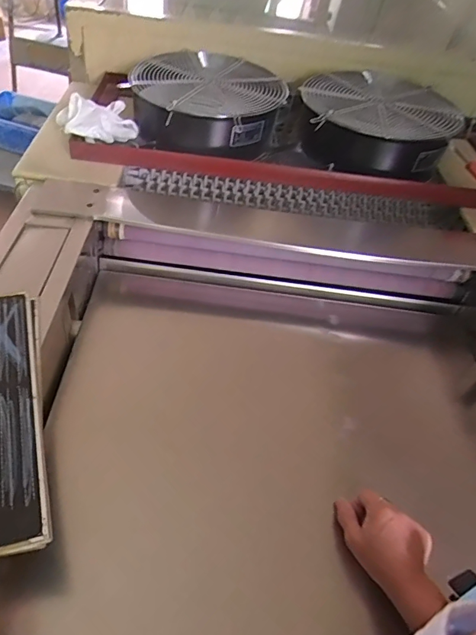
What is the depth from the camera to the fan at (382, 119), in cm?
93.2
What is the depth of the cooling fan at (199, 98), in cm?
95.9
